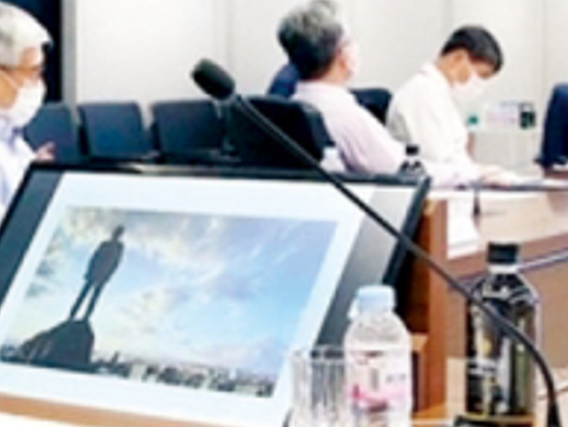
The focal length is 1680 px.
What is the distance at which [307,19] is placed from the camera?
5263 millimetres

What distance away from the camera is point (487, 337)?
1.67 meters

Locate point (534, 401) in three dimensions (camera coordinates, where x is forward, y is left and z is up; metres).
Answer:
(1.68, -0.25, -0.19)

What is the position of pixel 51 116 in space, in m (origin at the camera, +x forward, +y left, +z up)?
(6.30, 0.88, 0.37)

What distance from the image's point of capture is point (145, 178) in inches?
74.6

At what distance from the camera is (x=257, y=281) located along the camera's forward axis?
1.74m

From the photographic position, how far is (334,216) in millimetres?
1758

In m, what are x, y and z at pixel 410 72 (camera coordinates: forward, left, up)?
(9.03, -0.68, 0.76)

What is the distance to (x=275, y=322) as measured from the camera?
67.2 inches

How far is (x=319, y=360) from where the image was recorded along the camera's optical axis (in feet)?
5.16

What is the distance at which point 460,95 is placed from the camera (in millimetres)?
6211

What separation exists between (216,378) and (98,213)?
0.28 metres

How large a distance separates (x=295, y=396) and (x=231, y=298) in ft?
0.61

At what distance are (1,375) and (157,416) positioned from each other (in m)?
0.22

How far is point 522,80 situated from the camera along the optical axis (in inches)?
402

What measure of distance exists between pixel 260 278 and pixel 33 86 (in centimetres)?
221
